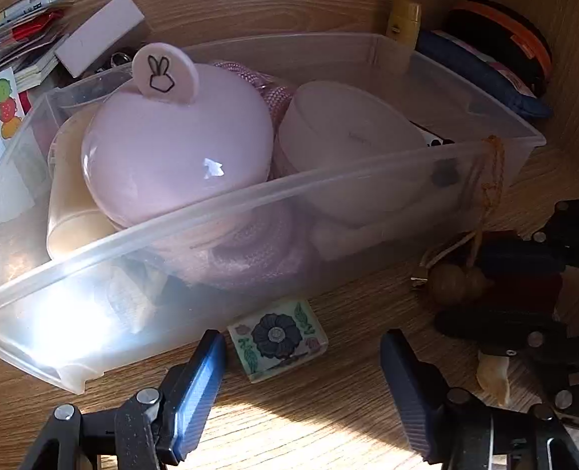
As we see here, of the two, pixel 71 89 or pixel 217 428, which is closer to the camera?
pixel 217 428

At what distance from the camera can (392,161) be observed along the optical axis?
85mm

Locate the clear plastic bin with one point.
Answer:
[224,215]

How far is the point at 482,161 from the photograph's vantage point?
10.3 cm

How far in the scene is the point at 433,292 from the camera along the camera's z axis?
132mm

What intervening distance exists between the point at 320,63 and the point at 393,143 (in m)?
0.13

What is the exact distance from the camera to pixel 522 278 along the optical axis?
12.3 cm

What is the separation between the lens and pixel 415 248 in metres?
0.15

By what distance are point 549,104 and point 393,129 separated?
0.34 meters

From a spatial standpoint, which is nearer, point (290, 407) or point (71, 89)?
point (290, 407)

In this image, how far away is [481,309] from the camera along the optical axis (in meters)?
0.11

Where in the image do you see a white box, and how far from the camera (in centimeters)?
(99,31), 16.2 centimeters

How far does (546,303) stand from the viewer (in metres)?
0.12

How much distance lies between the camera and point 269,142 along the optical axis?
3.44 inches

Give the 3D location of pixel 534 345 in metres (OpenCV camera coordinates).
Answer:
(0.091, 0.040, 0.082)

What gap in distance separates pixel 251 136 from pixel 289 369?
0.09m

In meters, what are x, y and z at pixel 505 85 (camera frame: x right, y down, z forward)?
(0.211, -0.156, 0.225)

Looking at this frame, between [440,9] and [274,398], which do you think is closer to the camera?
[274,398]

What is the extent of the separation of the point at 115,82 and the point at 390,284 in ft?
0.67
